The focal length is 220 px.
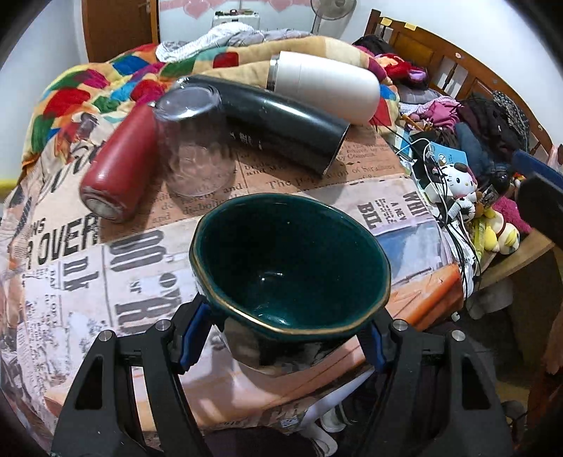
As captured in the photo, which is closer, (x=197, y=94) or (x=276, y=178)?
(x=197, y=94)

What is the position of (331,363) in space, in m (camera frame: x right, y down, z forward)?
(0.037, 0.102, 0.136)

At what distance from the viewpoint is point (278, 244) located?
4.38 inches

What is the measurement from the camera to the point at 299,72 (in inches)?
7.79

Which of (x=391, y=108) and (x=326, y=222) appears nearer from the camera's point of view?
(x=326, y=222)

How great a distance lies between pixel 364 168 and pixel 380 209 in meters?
0.055

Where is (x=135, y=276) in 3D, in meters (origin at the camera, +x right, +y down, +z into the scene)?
(-0.120, 0.041, 0.145)

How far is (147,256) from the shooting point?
6.10 inches

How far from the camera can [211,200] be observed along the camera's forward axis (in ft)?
0.616

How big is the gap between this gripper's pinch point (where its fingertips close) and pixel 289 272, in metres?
0.017

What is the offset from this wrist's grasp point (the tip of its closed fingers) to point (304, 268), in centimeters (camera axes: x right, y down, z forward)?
(1.3, -1.2, -1.7)

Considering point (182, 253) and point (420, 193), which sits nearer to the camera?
point (182, 253)

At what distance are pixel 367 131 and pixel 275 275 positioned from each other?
0.845 ft

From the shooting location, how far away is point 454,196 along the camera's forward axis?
46.0 cm

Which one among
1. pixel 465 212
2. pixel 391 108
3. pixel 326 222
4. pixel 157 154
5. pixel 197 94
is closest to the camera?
pixel 326 222

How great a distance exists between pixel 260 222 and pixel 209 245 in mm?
30

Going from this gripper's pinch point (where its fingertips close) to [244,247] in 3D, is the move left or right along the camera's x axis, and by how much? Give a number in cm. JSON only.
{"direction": "left", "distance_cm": 1.8}

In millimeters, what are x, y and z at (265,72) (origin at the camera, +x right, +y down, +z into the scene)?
(-42, -406, 467)

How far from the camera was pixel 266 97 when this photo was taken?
17.5 centimetres

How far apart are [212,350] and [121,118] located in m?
0.561

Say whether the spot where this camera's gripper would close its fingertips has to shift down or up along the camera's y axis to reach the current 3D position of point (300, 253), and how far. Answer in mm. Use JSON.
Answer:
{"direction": "up", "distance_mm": 21}

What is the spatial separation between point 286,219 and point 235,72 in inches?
22.68

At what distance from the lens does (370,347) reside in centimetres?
7.2

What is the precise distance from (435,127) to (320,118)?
0.865m

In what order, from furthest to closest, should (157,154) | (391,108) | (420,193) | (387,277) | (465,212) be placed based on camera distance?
(391,108) > (465,212) > (420,193) > (157,154) > (387,277)

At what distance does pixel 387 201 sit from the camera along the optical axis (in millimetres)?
214

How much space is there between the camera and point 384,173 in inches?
9.25
